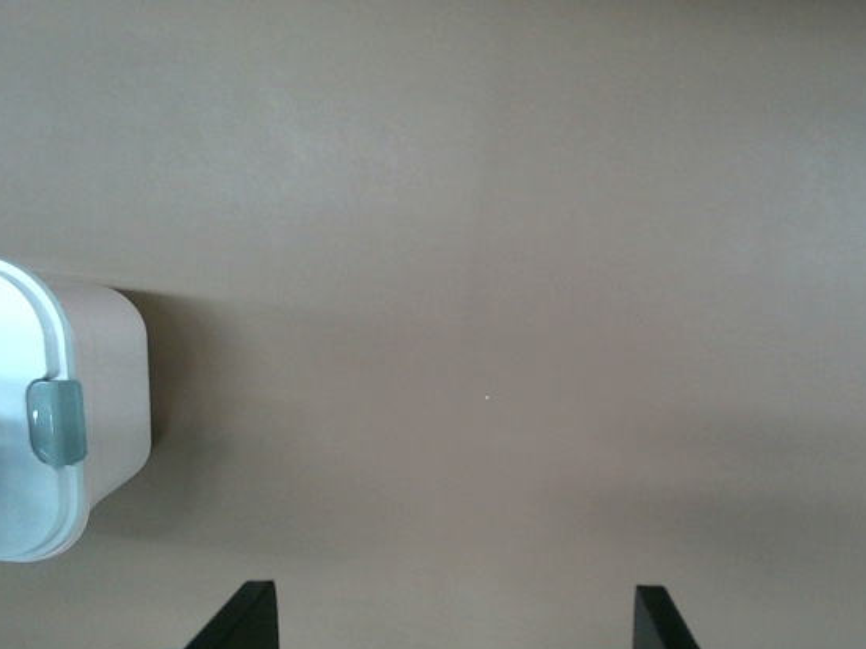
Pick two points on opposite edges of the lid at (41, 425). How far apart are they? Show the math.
Actual size ≈ 21.1 cm
Edge pixels: (41, 283), (41, 557)
Size in pixels = 557 - 283 = 274 px
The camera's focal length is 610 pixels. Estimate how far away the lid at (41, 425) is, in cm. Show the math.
Depth = focal length · actual size / size in pixels = 610 · 21.1 / 274 = 47.0 cm
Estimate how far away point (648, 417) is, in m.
0.59
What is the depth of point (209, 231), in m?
0.57
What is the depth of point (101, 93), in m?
0.55
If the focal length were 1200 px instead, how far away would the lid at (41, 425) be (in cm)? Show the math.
Depth = focal length · actual size / size in pixels = 1200 · 21.1 / 274 = 92.4 cm
